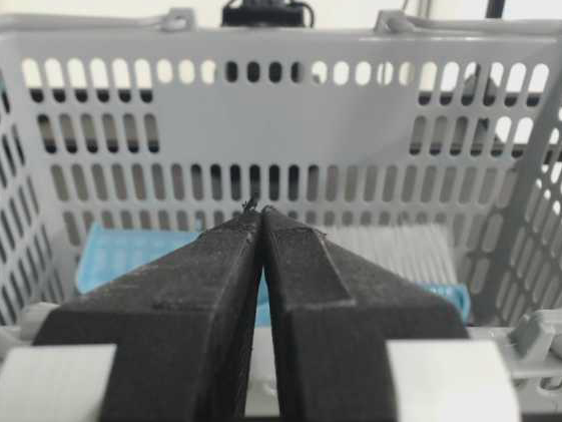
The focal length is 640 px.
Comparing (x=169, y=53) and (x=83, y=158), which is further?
(x=83, y=158)

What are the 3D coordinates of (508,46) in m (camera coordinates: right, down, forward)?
(0.153, -0.110, 0.426)

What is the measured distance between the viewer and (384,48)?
42.5 cm

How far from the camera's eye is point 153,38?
410 mm

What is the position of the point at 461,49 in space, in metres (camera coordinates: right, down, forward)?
(0.121, -0.108, 0.426)

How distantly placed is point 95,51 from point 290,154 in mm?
158

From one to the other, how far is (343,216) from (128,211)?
0.176 meters

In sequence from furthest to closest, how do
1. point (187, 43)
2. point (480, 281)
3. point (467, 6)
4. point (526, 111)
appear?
1. point (467, 6)
2. point (480, 281)
3. point (526, 111)
4. point (187, 43)

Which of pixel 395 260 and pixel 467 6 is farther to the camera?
pixel 467 6

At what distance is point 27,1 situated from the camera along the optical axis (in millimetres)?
1112

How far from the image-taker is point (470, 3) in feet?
3.838

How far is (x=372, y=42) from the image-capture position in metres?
0.421

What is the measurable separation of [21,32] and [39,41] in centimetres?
1.2

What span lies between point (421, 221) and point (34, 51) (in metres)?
0.325

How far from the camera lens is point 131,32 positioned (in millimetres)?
409

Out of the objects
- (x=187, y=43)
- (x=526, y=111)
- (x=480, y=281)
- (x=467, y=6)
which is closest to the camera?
(x=187, y=43)

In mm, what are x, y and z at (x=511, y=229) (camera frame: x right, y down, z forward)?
(191, 15, 530)

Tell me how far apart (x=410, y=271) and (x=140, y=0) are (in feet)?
2.765

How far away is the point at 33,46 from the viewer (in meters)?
0.414

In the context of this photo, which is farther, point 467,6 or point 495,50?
point 467,6

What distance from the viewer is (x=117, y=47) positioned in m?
0.415

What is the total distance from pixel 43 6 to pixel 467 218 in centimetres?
89.9

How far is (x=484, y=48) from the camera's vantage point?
0.427 meters
